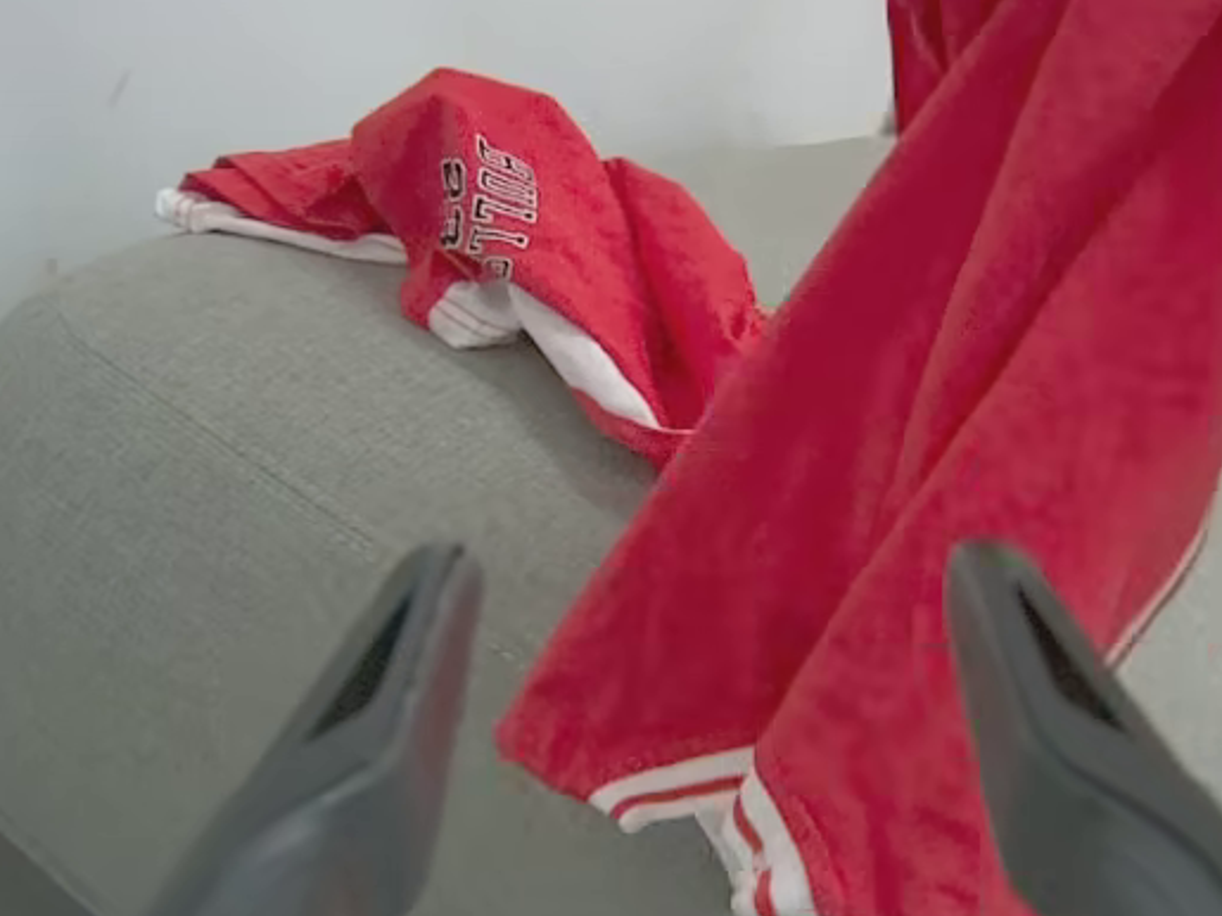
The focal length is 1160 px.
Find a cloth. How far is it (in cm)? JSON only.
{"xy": [554, 247], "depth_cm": 44.4}
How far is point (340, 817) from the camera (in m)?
0.080
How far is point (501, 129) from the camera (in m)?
0.459
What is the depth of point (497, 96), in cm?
46.4
